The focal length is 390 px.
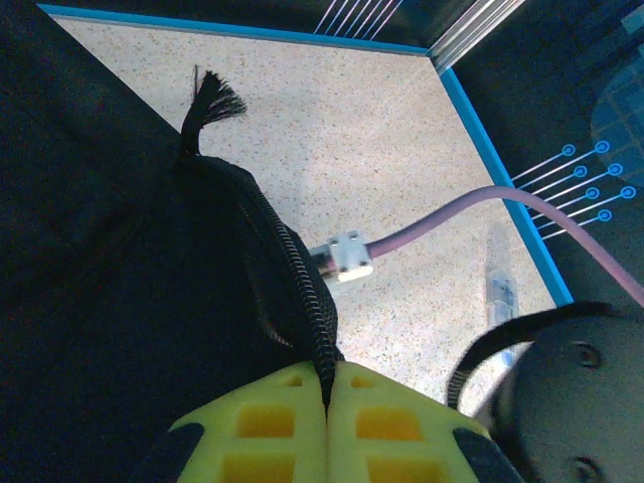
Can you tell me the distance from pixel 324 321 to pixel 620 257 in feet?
2.143

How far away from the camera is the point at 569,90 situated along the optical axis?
0.570 meters

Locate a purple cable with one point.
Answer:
[443, 216]

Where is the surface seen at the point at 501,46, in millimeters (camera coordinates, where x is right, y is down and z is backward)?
(289, -312, -624)

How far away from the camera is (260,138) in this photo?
396mm

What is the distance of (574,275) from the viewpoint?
0.626 m

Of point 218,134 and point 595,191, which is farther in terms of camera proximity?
point 595,191

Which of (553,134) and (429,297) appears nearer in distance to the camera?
(429,297)

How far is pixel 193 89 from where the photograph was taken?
0.374 meters

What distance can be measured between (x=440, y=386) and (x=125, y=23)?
0.470 meters

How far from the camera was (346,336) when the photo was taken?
0.365m

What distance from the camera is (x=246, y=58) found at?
0.426 meters

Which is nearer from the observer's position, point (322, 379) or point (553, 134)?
point (322, 379)

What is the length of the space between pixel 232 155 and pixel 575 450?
1.130 ft

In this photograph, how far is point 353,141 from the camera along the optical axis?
1.546 feet

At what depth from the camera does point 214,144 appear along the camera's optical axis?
0.365m

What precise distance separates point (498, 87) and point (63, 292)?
2.211 feet

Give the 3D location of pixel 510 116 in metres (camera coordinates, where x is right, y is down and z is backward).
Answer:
(0.311, -0.206, -0.641)
